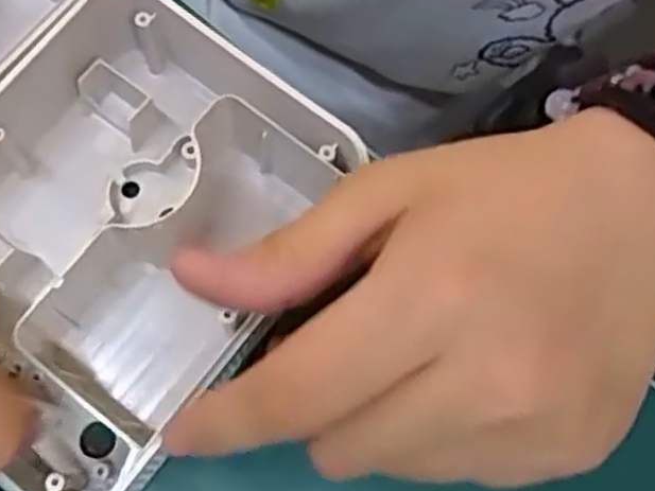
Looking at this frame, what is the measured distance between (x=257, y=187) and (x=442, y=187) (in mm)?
89

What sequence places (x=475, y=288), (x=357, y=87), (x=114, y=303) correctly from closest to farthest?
(x=475, y=288) → (x=114, y=303) → (x=357, y=87)

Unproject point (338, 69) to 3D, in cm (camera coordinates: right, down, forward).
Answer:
(0.4, -7.9, 37.6)

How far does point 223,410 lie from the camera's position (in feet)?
0.583

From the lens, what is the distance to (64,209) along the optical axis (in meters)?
0.254

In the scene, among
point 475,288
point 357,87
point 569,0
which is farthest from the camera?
point 357,87

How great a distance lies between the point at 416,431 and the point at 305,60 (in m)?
0.242

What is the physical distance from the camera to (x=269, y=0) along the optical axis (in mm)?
309

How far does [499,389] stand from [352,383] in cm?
2.8

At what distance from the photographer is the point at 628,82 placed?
218 mm

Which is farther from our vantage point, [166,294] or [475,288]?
[166,294]

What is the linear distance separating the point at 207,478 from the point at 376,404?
0.312 ft

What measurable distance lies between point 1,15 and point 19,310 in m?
0.100

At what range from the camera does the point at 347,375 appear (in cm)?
16.5

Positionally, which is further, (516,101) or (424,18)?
(424,18)

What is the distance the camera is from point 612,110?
212mm

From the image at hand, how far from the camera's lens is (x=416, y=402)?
0.167m

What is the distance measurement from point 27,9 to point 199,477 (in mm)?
162

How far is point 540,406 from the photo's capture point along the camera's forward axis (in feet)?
0.547

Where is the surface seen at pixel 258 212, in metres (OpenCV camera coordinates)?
(-0.022, -0.010, 0.262)

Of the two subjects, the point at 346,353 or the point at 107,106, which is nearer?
the point at 346,353

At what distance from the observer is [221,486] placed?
24.4 cm

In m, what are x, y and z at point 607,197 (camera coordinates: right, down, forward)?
(0.062, -0.011, 0.189)
